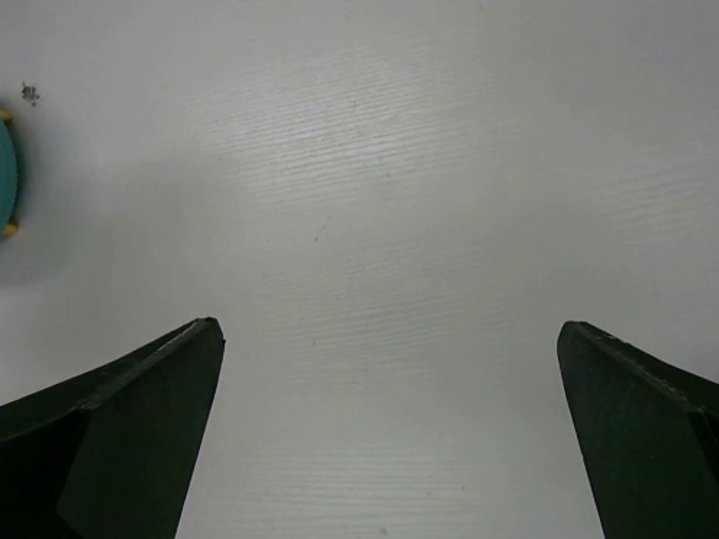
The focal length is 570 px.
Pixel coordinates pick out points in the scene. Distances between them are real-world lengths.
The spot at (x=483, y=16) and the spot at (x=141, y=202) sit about 27.0 centimetres from each other.
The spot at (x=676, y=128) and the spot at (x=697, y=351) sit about 12.1 centimetres from each other.
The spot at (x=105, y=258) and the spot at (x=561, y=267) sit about 32.9 centimetres from each other.
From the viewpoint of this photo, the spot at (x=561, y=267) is 32.1 centimetres away.
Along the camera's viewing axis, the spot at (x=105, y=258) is 43.8 centimetres out.
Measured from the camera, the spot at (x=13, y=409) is 9.2 centimetres away.
